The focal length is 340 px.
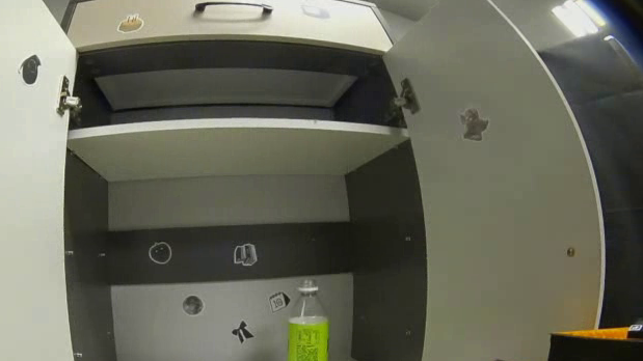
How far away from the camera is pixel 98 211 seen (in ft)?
1.55

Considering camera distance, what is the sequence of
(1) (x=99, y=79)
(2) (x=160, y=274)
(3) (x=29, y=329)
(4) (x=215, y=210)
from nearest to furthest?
(3) (x=29, y=329)
(1) (x=99, y=79)
(2) (x=160, y=274)
(4) (x=215, y=210)

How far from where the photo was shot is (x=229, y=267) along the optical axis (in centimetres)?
59.9

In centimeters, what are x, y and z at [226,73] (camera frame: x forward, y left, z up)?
(55.3, 14.8, 22.3)

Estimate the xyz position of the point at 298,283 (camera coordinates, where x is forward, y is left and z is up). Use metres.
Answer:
(0.641, 0.040, -0.234)

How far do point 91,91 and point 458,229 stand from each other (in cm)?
58.1

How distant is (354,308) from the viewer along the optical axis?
656mm

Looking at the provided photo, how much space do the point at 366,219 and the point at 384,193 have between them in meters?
0.09

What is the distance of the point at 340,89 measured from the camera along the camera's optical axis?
2.258ft

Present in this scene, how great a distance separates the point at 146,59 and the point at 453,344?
0.62 metres

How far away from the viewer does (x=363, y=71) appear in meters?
0.59

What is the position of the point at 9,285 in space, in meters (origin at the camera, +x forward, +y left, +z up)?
(0.163, 0.243, -0.085)

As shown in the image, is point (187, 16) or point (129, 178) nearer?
point (187, 16)

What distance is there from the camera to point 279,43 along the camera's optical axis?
0.48 meters

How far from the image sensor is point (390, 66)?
0.53 metres

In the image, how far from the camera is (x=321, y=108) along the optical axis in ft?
2.53

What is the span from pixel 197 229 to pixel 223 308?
184 mm

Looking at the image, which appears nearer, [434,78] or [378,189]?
[434,78]

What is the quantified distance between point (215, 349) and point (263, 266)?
21.3cm

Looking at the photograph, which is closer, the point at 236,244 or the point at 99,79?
the point at 99,79

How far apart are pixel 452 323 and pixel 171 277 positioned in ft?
1.63

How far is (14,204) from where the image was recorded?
191mm

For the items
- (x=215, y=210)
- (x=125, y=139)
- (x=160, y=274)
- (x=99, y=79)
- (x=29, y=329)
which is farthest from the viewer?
(x=215, y=210)
